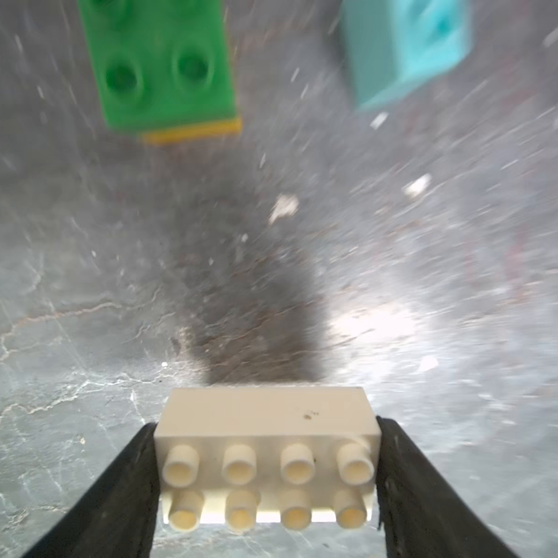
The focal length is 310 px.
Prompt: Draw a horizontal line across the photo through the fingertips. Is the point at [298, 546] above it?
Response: no

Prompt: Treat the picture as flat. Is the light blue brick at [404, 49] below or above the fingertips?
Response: above

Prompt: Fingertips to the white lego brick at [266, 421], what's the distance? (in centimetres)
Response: approximately 1.2 cm

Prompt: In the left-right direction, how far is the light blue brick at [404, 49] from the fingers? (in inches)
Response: right 1.3 in

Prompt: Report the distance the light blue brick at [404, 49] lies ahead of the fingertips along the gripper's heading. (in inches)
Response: approximately 1.0 in

